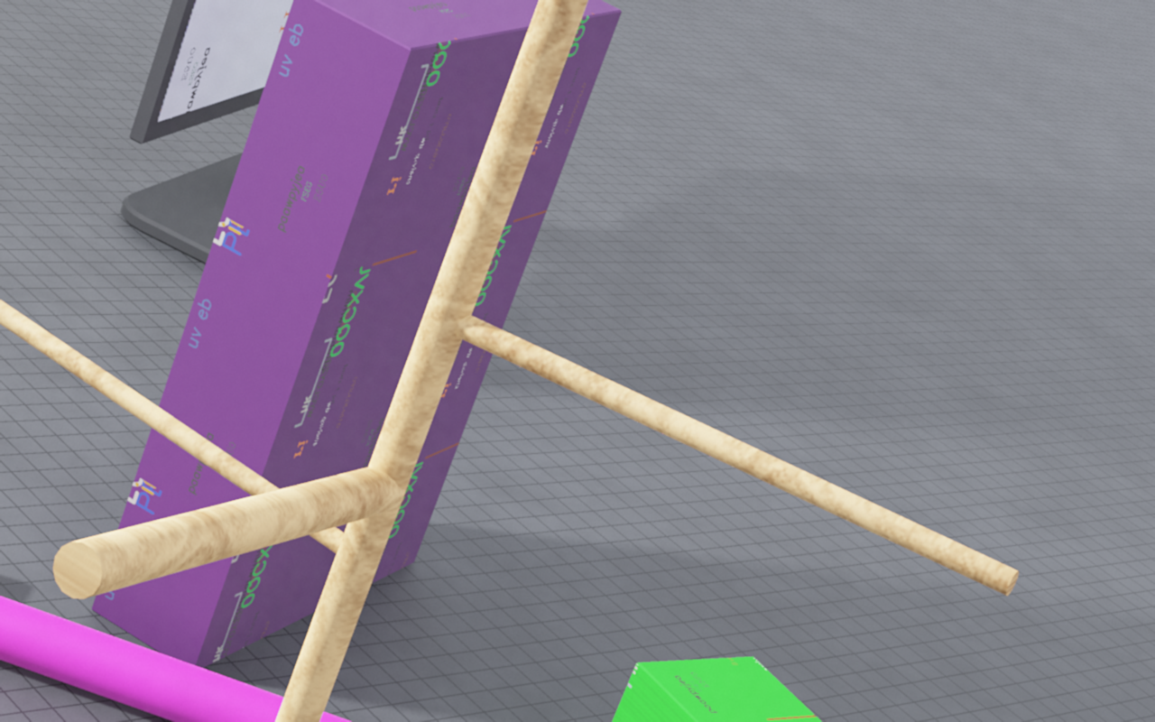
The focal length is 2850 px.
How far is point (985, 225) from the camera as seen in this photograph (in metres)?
2.307

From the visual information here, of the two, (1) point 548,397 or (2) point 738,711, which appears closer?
(2) point 738,711

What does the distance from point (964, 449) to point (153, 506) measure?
2.403ft

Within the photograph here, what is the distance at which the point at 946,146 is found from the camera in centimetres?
248.4

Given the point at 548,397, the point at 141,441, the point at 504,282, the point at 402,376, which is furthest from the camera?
the point at 548,397

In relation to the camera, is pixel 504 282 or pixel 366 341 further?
pixel 504 282

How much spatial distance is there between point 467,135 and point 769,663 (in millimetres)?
368

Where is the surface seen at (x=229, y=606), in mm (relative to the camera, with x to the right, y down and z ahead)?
(-151, 107, 1240)

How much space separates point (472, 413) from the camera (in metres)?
1.601

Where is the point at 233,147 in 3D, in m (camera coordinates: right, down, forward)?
(-0.224, -0.139, 1.853)

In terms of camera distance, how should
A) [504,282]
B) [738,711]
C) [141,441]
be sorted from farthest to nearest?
1. [141,441]
2. [504,282]
3. [738,711]

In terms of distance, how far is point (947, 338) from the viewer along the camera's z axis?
2.012m

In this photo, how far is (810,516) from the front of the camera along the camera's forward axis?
5.375 ft

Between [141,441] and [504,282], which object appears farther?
[141,441]

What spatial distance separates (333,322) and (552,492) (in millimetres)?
373

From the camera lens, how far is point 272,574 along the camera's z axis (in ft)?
4.146

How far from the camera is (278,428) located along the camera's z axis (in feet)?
3.920

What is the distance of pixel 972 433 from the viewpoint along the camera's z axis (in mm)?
1857

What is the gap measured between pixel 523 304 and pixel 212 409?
0.589m

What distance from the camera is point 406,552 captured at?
4.572ft

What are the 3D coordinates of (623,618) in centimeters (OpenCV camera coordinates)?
(2.3, 13.0, 143.6)

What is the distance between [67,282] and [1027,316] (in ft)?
2.728

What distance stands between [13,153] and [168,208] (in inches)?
4.05
